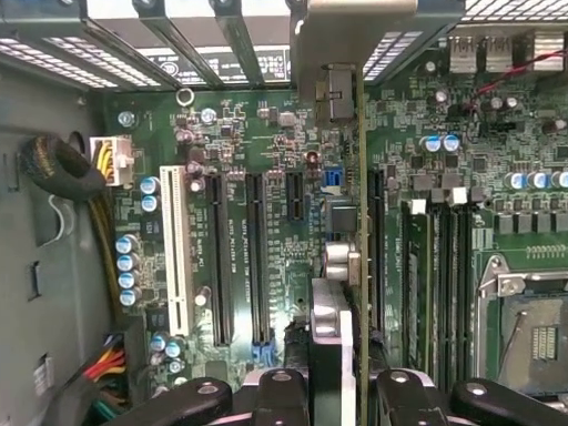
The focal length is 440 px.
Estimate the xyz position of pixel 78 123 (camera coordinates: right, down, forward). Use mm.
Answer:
(-98, -43, 212)

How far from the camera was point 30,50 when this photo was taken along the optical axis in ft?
0.47

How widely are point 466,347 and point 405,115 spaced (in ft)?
0.43

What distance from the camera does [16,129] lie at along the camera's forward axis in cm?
16.8

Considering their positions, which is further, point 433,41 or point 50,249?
point 50,249

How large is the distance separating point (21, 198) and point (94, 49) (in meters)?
0.07

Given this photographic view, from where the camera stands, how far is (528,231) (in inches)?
8.76

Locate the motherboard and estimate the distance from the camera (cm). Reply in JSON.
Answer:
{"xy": [478, 159], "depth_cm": 22.5}

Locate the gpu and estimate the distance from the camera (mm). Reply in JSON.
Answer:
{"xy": [332, 348], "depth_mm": 116}

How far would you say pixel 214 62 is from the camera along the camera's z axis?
174mm

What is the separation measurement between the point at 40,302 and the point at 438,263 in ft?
0.62

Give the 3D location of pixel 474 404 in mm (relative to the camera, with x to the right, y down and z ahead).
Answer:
(42, 42, 94)

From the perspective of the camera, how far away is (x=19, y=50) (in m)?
0.14

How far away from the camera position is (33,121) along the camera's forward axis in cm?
17.8

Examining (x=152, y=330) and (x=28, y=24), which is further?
(x=152, y=330)

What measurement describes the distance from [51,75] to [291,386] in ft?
0.51

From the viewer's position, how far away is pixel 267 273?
0.767ft

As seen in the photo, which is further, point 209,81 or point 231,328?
point 231,328

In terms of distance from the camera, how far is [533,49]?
0.19m
